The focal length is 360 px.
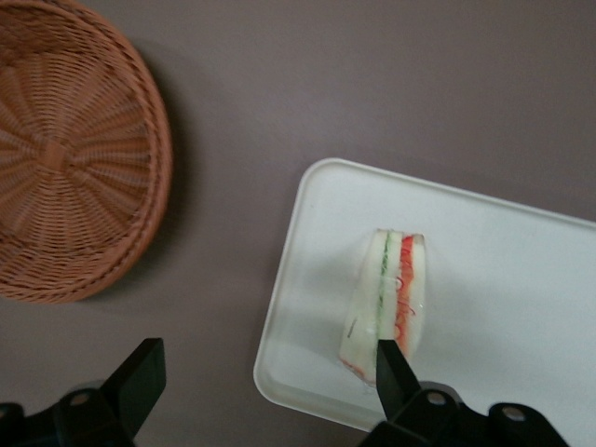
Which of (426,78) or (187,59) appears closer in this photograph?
(426,78)

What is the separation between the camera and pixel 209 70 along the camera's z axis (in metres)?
0.36

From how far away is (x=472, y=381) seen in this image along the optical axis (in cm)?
36.7

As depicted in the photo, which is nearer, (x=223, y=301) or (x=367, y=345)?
(x=367, y=345)

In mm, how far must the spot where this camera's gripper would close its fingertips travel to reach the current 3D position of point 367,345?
175

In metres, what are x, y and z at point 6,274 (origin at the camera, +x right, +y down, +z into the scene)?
(-0.304, 0.048, 0.372)

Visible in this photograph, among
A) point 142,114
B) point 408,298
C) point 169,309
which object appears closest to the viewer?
point 408,298

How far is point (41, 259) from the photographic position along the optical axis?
0.39 meters

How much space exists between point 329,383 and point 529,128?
321 mm

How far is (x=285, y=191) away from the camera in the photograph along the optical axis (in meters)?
0.37

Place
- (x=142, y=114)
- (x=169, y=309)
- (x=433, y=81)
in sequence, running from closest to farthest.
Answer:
(x=433, y=81) < (x=142, y=114) < (x=169, y=309)

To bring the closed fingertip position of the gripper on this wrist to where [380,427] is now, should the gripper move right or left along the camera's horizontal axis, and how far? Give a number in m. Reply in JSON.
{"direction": "right", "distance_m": 0.031}

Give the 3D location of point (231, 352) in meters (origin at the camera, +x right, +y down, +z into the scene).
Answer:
(-0.076, 0.137, 0.396)

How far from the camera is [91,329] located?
1.357ft

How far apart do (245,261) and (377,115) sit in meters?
0.20

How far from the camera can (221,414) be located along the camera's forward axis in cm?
40.6

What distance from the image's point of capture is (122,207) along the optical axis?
1.230 ft

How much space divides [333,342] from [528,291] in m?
0.20

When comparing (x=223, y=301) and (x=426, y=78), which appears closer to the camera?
(x=426, y=78)

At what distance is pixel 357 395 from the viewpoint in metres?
0.38

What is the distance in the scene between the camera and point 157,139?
0.32 m

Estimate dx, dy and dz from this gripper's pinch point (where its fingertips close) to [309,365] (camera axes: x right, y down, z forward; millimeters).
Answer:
(22, 94, 221)

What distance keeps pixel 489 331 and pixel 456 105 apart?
22.5cm

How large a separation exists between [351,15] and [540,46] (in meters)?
0.17

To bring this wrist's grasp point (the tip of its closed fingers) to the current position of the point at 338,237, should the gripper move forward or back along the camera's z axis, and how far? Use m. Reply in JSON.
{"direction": "forward", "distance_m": 0.204}

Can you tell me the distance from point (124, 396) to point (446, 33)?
37.7 centimetres

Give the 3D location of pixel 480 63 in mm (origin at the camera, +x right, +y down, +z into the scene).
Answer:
(169, -154, 335)
